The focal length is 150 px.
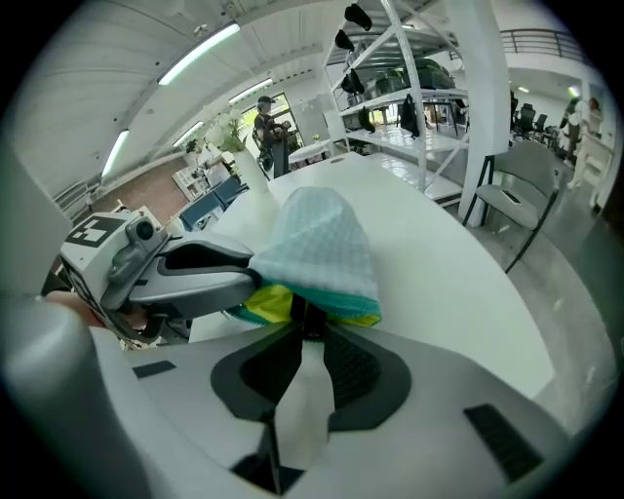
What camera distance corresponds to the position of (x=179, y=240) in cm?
12.0

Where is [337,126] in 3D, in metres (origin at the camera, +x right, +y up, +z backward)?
(0.772, 3.862, -3.809)

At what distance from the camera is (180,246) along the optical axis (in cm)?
11.3

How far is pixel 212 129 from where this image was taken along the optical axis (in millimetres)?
318

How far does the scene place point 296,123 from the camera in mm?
3921

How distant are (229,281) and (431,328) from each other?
162 millimetres

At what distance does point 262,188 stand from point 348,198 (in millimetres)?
369

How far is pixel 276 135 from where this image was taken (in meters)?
0.869

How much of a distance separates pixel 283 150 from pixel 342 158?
57.2cm

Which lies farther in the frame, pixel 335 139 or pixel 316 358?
pixel 335 139

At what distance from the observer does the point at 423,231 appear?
0.169m

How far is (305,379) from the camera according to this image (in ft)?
0.341

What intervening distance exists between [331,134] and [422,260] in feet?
17.773

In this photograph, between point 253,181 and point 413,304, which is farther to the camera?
point 253,181

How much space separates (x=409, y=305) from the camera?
119mm

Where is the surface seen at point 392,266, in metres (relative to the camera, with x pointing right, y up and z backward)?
(0.089, -0.019, -0.154)

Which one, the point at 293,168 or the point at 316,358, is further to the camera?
the point at 293,168
